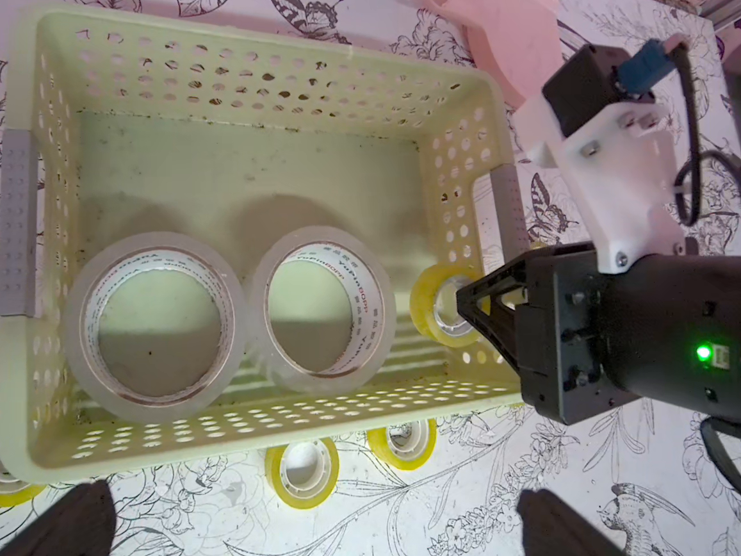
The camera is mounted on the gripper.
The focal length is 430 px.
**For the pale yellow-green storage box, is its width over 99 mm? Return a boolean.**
true

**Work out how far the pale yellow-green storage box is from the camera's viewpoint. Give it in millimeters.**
320 mm

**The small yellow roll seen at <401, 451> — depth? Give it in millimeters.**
307 mm

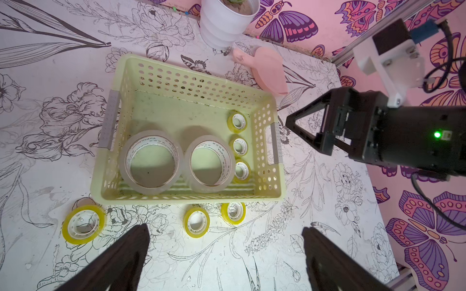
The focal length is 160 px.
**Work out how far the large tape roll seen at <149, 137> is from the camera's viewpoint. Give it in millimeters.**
277 mm

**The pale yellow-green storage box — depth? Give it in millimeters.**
357 mm

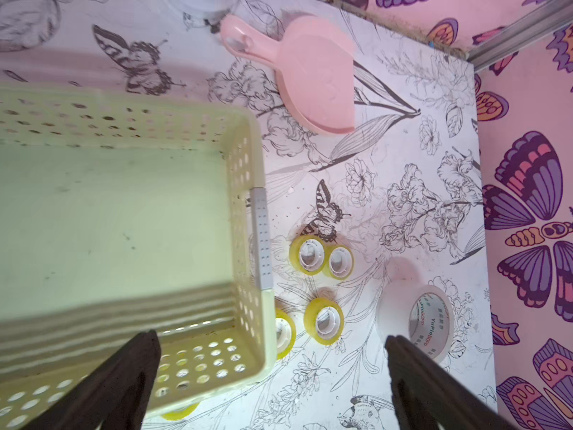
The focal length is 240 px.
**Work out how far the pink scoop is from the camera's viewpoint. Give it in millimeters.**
327 mm

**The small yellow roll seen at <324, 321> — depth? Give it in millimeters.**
310 mm

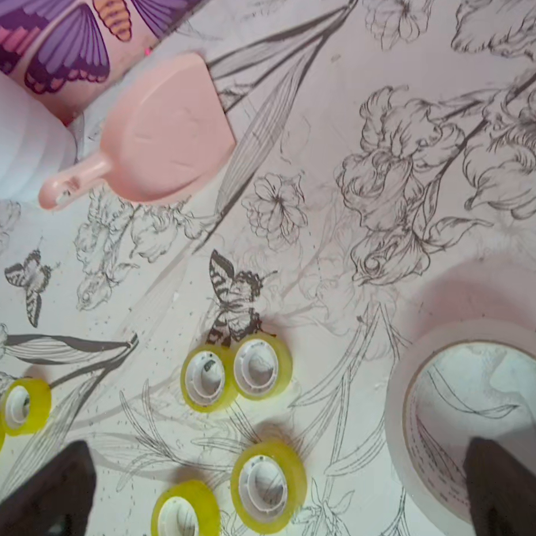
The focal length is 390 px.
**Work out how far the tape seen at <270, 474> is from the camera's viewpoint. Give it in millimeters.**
271 mm

